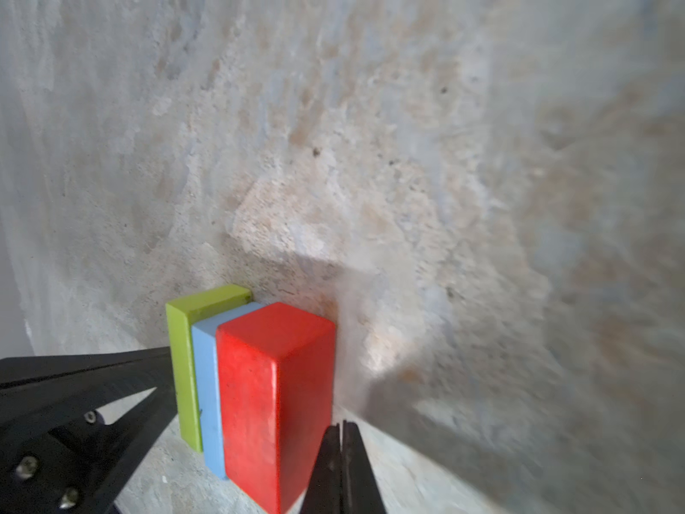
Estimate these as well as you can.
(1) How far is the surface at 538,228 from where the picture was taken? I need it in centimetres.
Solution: I'd estimate 6.6 centimetres.
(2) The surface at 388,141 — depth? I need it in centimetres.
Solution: 8.3 centimetres, roughly.
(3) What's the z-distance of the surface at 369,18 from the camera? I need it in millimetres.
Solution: Close to 81 millimetres.
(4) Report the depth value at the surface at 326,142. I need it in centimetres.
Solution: Roughly 9.4 centimetres.
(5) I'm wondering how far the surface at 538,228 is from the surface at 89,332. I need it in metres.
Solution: Around 0.357 metres, point to point.
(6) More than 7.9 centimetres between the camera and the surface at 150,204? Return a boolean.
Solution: true
